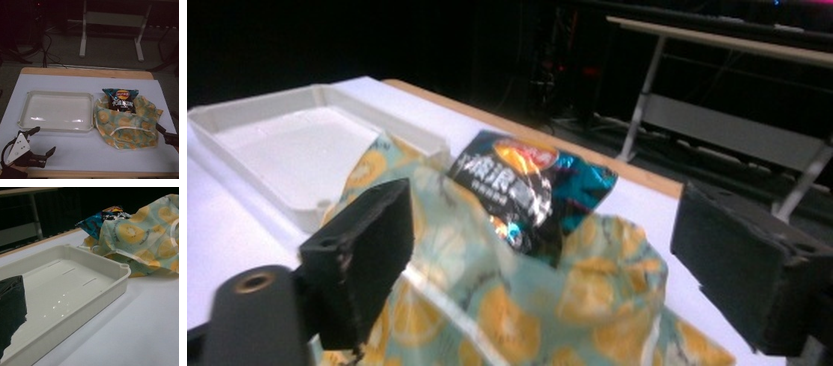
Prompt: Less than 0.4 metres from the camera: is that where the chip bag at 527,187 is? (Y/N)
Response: Y.

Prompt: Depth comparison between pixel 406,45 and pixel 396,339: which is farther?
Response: Pixel 406,45.

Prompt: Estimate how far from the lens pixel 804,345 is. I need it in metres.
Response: About 0.067 metres.

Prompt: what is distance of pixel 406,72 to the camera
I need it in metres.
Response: About 1.611 metres.

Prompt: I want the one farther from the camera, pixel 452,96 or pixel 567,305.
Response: Pixel 452,96.

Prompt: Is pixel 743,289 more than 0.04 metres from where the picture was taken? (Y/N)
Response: Y.

